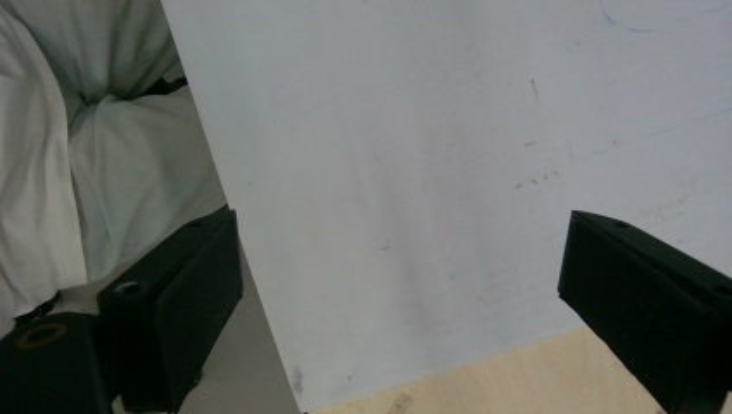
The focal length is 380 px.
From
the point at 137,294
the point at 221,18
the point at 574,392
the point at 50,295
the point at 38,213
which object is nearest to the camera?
the point at 137,294

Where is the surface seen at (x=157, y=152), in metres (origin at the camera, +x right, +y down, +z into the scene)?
(-0.217, -0.056, 0.390)

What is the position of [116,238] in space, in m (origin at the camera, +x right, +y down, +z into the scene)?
(-0.257, 0.034, 0.386)

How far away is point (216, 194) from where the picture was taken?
399 mm

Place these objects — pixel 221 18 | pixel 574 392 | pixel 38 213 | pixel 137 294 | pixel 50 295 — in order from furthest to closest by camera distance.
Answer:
pixel 50 295, pixel 38 213, pixel 574 392, pixel 221 18, pixel 137 294

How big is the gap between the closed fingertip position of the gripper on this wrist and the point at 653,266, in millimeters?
62

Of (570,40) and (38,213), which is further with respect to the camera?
(38,213)

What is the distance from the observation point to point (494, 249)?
278 millimetres

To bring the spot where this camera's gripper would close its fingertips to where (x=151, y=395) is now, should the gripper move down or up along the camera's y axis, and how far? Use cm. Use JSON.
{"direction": "down", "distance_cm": 2.6}

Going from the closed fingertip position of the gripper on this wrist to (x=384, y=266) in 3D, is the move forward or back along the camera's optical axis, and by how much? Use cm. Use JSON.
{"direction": "forward", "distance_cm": 16.5}

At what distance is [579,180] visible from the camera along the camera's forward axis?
27.6cm

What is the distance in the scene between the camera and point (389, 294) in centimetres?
27.8

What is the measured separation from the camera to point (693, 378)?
0.064m

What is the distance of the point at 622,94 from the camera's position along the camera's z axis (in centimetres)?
27.3

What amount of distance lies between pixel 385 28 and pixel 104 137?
32.1cm

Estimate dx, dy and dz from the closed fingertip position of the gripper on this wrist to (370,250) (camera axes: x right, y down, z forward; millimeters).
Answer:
(-5, 26, 164)

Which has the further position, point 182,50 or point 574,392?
point 574,392

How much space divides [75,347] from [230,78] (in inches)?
9.79

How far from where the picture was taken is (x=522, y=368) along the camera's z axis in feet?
0.958

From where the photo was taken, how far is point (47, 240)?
36.1cm

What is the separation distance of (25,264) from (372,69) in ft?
1.262

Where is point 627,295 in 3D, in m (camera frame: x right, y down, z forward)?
(0.054, 0.018, 0.076)

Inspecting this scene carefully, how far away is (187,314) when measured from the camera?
7.0 centimetres

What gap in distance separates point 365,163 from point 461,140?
72 millimetres

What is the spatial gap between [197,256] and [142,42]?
47.3cm

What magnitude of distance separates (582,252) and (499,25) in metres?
0.233
